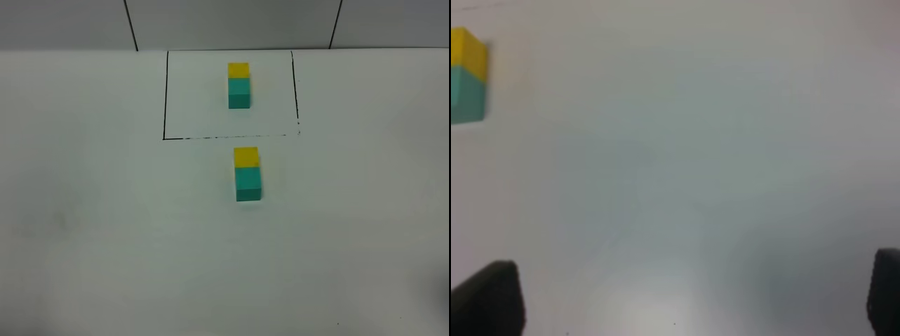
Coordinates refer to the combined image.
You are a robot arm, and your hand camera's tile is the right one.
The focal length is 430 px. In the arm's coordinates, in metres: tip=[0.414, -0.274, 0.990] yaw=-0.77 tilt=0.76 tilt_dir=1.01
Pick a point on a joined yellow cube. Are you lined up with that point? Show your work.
Joined yellow cube: at (469, 49)
Going straight down, the gripper lands at: (729, 305)
Gap right in the image ≈ -0.223 m
Gap up in the image ≈ 0.228 m
Image right, in the arm's axes = (cos(yaw), sin(yaw)) = (cos(-0.77), sin(-0.77)) = (0.718, -0.696)
Image up, in the arm's axes = (-sin(yaw), cos(yaw)) = (0.696, 0.718)
Move = gap right × image right + gap up × image up = -0.223 × (0.718, -0.696) + 0.228 × (0.696, 0.718) = (-0.001, 0.319) m
Target = tip + move = (0.414, -0.274) + (-0.001, 0.319) = (0.413, 0.045) m
Length of the move = √((-0.001)² + 0.319²) = 0.319 m
Lined up (within 0.02 m)? 0.319 ≥ 0.02, so no
